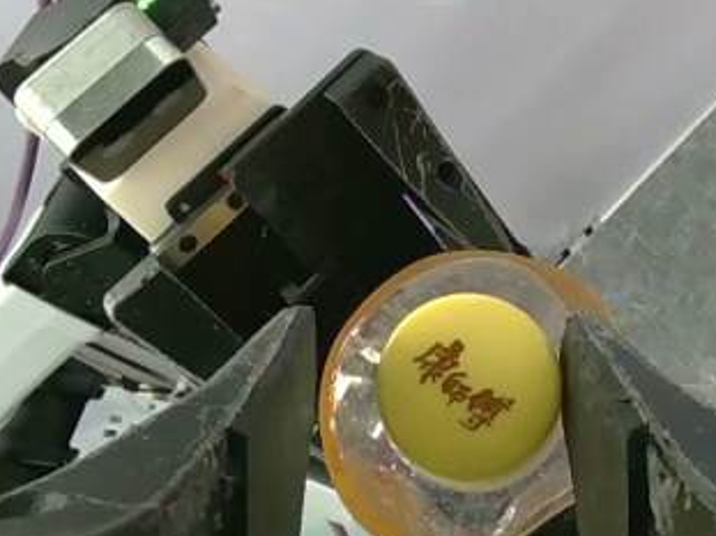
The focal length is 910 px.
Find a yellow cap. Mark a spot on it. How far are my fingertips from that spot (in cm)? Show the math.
Where the fingertips would meet: pixel (436, 328), depth ~ 14.9 cm
Yellow cap: pixel (470, 369), depth ~ 13.7 cm
Forward = object depth - fingertip depth = 13.7 - 14.9 = -1.2 cm
Right of the fingertips ~ 0.5 cm
Down from the fingertips ~ 0.5 cm
Total distance = sqrt(forward**2 + right**2 + down**2) = sqrt((-1.2)**2 + 0.5**2 + 0.5**2) = 1.4 cm
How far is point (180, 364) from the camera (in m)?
0.266
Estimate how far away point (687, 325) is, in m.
0.622
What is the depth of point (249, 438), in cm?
9.5
